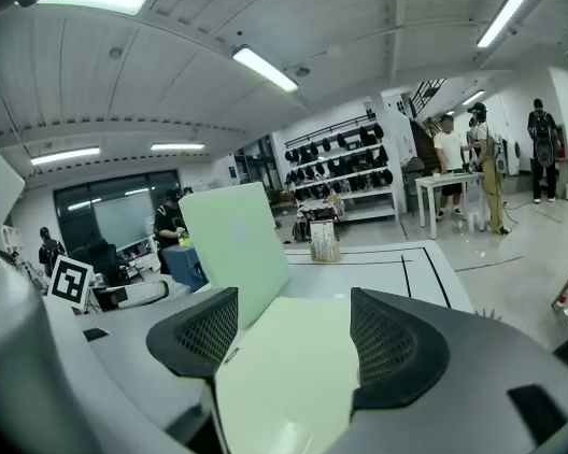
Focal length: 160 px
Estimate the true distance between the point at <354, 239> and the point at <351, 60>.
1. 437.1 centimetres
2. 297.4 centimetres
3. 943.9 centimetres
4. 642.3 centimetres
2.
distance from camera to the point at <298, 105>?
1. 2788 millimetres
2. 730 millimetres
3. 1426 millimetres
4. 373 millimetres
1.
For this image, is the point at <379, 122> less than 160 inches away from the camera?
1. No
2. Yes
2.
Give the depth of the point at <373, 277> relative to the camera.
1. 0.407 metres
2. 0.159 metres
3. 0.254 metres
1.
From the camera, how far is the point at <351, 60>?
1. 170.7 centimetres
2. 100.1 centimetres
1.
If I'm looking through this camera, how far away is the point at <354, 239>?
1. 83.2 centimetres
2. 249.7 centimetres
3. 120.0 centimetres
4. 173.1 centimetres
2.
